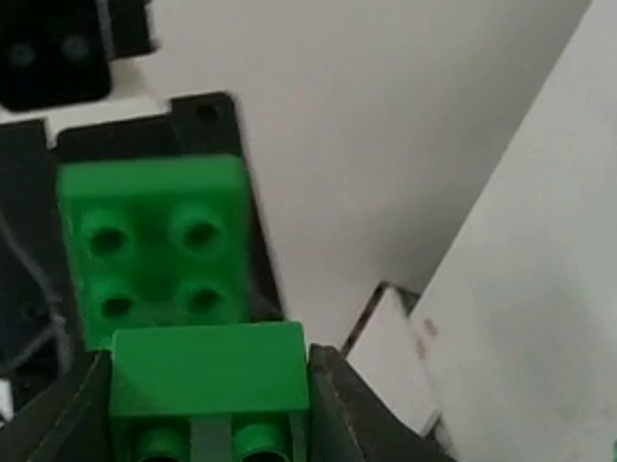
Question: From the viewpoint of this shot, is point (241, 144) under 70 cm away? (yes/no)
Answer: yes

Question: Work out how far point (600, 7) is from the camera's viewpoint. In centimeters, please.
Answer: 63.3 cm

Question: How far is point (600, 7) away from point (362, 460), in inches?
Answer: 23.8 in

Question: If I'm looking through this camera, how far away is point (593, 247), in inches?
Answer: 20.8 in

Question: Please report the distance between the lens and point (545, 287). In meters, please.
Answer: 0.564 m

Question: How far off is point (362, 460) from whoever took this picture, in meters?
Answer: 0.093 m

